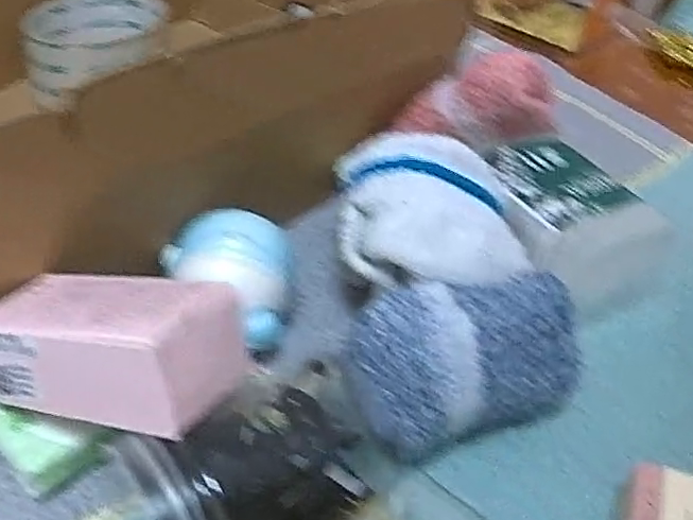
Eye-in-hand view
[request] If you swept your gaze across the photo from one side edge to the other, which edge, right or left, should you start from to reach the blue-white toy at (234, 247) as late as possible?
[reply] right
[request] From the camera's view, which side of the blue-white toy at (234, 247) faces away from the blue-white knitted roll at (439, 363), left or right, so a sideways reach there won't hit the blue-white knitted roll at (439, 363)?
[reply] left
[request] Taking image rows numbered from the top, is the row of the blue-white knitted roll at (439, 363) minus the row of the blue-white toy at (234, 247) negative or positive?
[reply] positive
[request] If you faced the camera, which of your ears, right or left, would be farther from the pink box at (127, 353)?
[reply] left
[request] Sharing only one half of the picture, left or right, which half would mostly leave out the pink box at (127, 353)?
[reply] right
